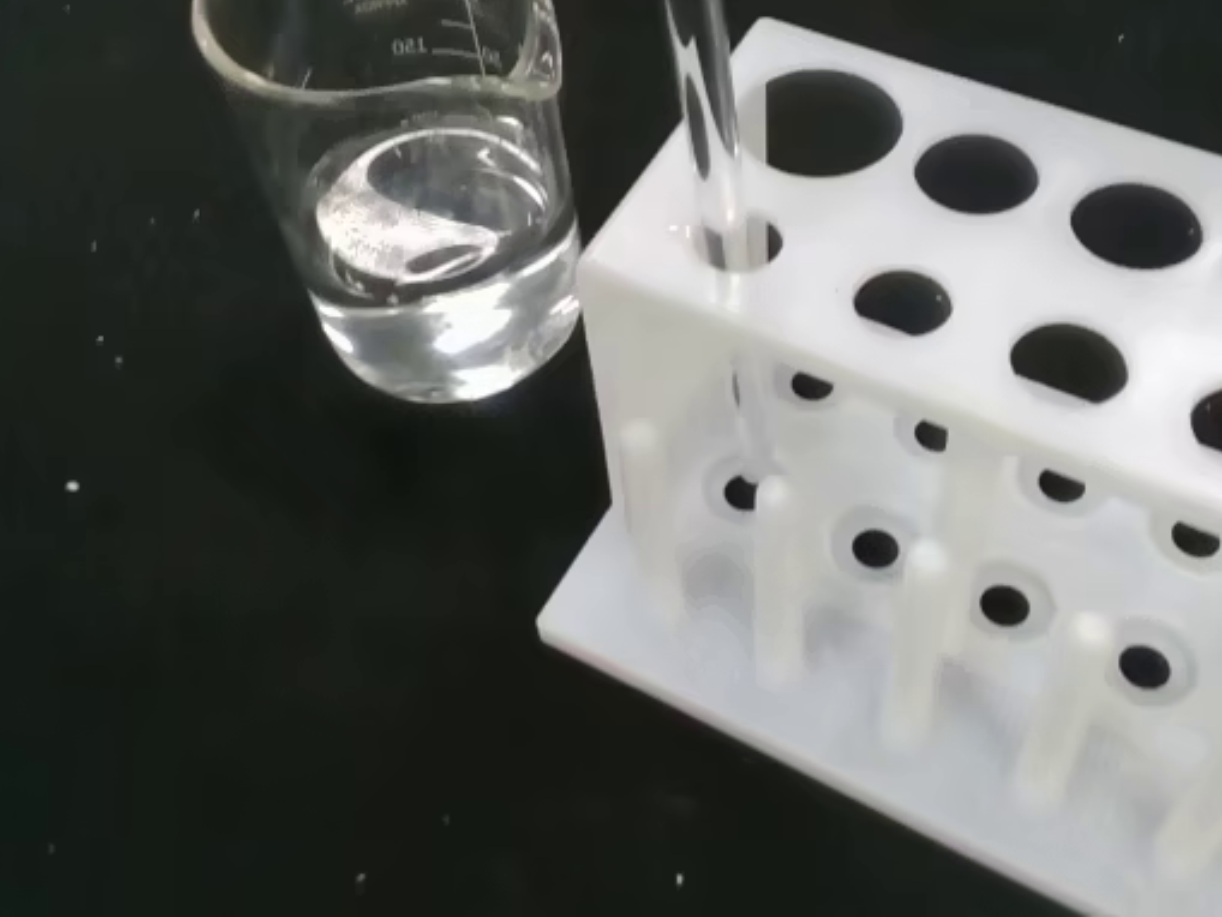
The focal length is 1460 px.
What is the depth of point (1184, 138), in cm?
37.8
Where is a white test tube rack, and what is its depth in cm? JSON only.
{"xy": [1098, 464], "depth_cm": 22.3}
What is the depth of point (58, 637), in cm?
31.3
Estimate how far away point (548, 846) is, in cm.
27.9
